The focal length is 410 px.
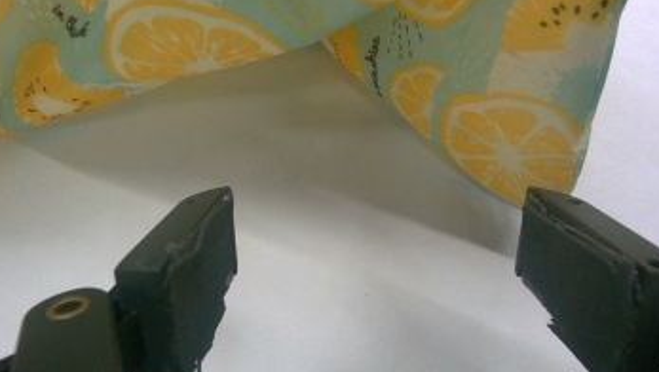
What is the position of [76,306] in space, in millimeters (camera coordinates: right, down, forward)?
(-40, 19, 65)

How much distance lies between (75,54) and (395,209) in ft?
0.40

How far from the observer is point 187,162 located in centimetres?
17.1

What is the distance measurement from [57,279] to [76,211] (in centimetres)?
2.7

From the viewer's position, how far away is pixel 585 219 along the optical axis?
0.262 ft

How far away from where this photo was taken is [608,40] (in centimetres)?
9.5

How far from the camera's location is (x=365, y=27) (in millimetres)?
149

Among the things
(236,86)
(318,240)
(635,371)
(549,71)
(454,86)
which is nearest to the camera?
(635,371)

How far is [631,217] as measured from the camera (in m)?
0.16

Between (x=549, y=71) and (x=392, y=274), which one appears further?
(x=392, y=274)

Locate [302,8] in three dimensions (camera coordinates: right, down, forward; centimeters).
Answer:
(-0.7, -4.6, 10.7)

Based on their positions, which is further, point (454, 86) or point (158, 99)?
point (158, 99)

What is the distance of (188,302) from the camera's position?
0.07m

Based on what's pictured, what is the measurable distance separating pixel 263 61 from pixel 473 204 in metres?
0.12

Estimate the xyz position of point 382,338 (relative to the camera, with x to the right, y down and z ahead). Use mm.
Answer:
(18, 52, 140)

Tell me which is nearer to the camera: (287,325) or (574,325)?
(574,325)

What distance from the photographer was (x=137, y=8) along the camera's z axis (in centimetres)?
11.1

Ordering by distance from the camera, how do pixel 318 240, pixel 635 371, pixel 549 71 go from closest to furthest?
1. pixel 635 371
2. pixel 549 71
3. pixel 318 240

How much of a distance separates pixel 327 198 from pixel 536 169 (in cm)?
7.7

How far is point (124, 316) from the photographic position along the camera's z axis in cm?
6.7

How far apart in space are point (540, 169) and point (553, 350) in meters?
0.07

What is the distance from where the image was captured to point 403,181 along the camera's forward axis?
0.17m
